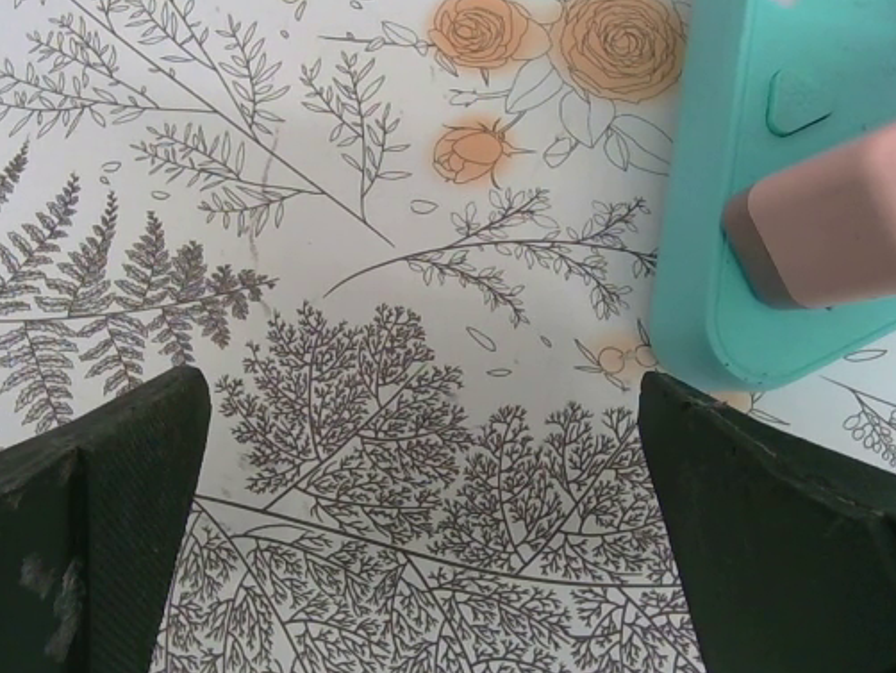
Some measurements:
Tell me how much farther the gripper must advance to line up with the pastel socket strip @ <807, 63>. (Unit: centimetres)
approx. 5.7 cm

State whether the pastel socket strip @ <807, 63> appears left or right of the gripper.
right

